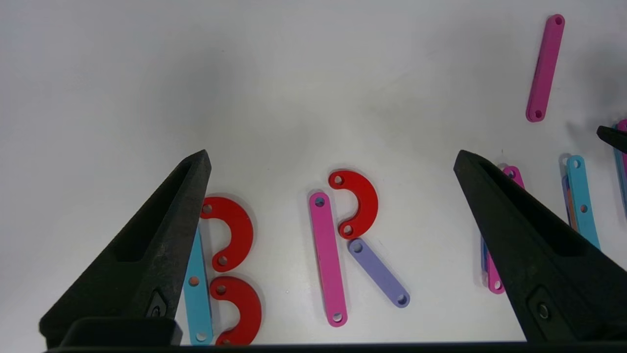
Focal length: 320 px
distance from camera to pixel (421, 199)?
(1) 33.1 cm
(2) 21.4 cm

(1) 33.1 cm

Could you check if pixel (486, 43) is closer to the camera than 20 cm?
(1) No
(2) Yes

(1) No

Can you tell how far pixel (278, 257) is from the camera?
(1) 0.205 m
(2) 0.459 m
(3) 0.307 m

(3) 0.307 m

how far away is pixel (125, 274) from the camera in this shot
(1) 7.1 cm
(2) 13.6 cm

(1) 7.1 cm

